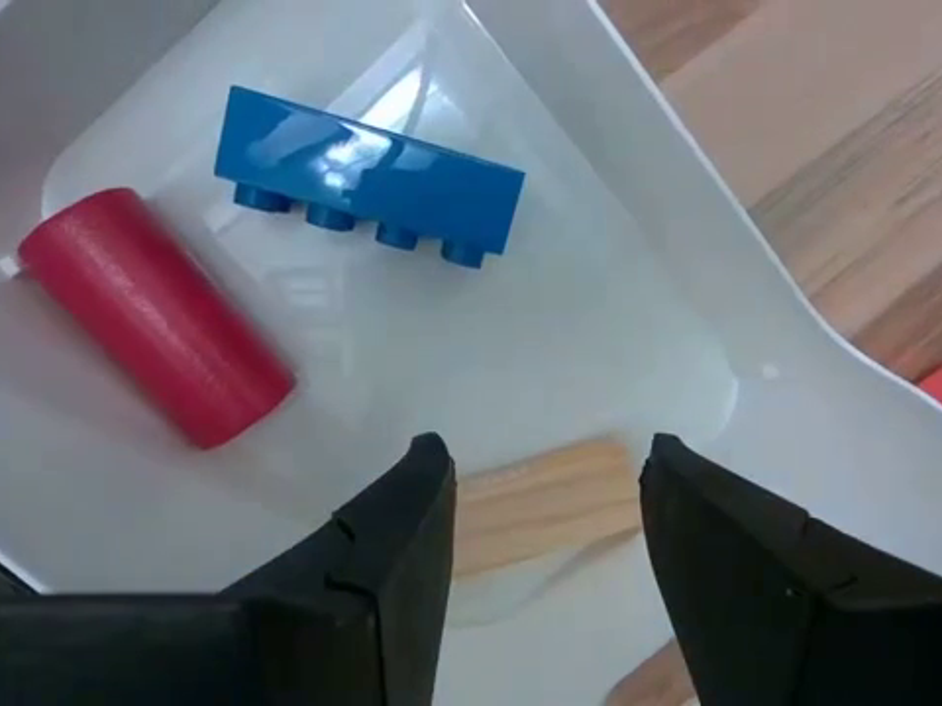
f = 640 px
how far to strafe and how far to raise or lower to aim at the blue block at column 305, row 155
Left by 4.9 cm / up by 5.0 cm.
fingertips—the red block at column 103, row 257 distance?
10.7 cm.
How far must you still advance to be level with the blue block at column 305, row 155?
4.4 cm.
